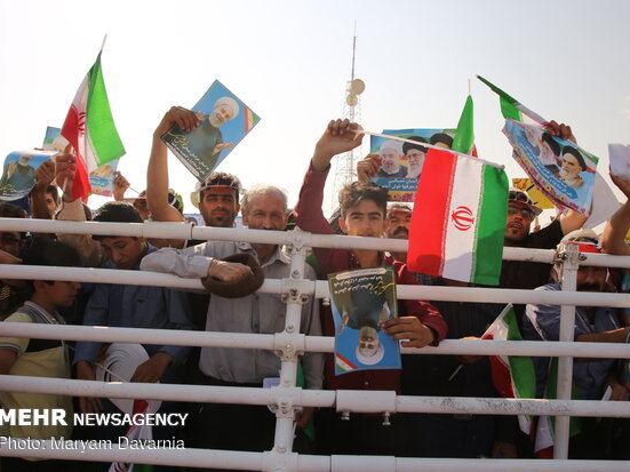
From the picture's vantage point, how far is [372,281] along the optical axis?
7.45ft

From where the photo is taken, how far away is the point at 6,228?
2.63 meters

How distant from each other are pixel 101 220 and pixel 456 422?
235cm

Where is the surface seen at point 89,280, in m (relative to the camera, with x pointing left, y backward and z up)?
(1.06, -2.49, -0.21)

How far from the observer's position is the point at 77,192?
320 cm

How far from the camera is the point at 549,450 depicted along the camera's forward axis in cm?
263

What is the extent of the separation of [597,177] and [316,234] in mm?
1644

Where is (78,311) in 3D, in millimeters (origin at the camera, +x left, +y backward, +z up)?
(1474, -3310, -470)

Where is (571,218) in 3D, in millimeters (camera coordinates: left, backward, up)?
(-1842, -3730, 123)

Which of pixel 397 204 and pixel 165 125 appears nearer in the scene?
pixel 165 125

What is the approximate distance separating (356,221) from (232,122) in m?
0.89

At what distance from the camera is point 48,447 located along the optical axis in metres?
2.34

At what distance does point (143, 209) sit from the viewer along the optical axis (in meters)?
5.33

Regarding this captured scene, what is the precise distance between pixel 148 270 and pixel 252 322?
624 millimetres

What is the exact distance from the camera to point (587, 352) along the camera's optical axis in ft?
7.84

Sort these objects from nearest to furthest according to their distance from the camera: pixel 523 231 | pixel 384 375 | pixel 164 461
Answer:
pixel 164 461 < pixel 384 375 < pixel 523 231

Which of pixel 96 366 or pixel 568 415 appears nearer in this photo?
pixel 568 415

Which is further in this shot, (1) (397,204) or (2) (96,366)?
(1) (397,204)

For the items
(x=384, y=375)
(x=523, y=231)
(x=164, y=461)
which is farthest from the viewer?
(x=523, y=231)

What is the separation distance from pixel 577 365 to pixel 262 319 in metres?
1.72

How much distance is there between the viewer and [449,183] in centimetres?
247

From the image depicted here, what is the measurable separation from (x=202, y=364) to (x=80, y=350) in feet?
2.14

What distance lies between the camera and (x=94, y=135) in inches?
127
